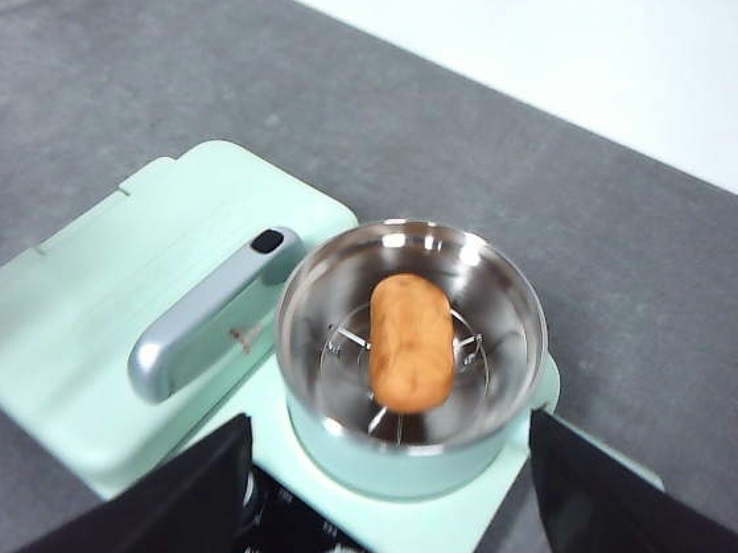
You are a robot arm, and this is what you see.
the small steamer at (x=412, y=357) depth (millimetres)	329
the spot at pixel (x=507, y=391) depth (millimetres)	331
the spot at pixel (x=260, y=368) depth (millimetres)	413
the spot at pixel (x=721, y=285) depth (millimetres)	534
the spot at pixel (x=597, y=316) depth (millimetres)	512
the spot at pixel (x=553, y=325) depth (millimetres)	505
